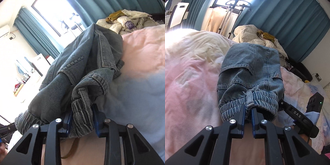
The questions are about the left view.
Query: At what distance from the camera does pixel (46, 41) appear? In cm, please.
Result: I'd estimate 138.5cm.
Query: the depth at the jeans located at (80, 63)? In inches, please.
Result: 5.3in from the camera.
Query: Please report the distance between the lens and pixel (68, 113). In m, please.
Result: Looks like 0.094m.
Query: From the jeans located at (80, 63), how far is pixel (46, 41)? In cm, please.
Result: I'd say 170.3cm.
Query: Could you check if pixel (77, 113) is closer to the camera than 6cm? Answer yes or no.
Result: no
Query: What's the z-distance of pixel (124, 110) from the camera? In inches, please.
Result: 4.9in, roughly.
